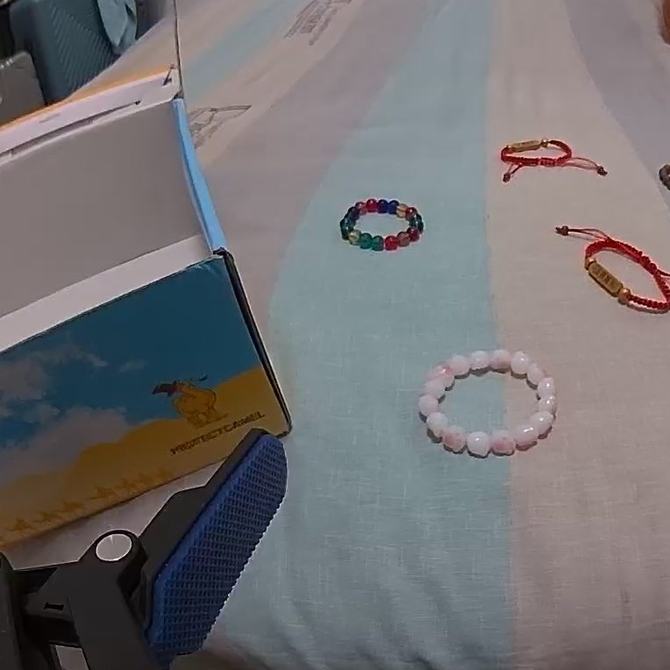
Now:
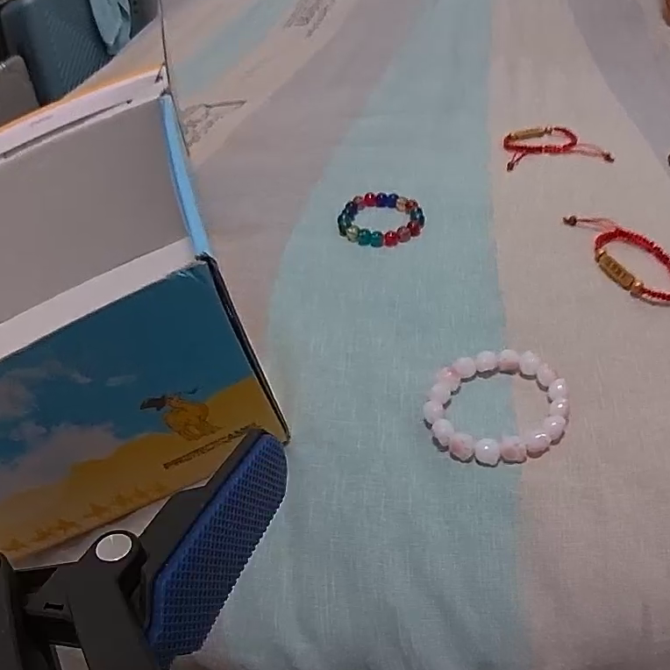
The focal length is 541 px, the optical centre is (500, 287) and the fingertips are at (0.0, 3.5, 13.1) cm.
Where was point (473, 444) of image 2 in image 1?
[466, 436]
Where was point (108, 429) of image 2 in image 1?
[119, 413]
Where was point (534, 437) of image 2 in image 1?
[522, 431]
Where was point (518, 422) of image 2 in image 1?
[508, 418]
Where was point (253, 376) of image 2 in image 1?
[260, 366]
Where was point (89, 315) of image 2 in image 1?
[109, 302]
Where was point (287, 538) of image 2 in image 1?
[283, 532]
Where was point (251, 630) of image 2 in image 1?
[247, 611]
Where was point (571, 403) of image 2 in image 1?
[559, 401]
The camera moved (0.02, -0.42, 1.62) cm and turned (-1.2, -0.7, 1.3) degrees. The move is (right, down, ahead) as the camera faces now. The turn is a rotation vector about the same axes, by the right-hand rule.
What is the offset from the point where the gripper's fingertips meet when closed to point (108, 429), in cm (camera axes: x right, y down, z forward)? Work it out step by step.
In image 1: (119, 413)
Lens distortion: too large to triangulate
Depth by eye ≈ 17.9 cm
Right of the camera ≈ -16.7 cm
Down from the camera ≈ 6.0 cm
Offset = (right, down, depth) − fingertips = (-16.7, 6.0, 17.9) − (0.0, 3.5, 13.1) = (-16.7, 2.5, 4.8) cm
Between the fingers? no
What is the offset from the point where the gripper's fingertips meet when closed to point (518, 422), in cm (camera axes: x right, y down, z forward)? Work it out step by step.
In image 1: (508, 418)
Lens distortion: small
With the camera's turn undone = (508, 418) rotated by (1.2, 0.7, -1.3) degrees = (517, 406)
Disparity in y = 406 − 422 = -16 px
Pixels from centre = 406 − 287 = 119 px
Depth = (focal length × move down − pixels from centre × move ahead) ÷ disparity = (541 × (-0.42) − 119 × 1.62) ÷ (-16) = (-227.22 − 192.78) ÷ (-16) = -420 ÷ (-16) = 26.2 cm
Right of the camera ≈ 0.9 cm
Down from the camera ≈ 6.7 cm
Offset = (right, down, depth) − fingertips = (0.9, 6.7, 26.2) − (0.0, 3.5, 13.1) = (0.9, 3.2, 13.1) cm
Between the fingers? no
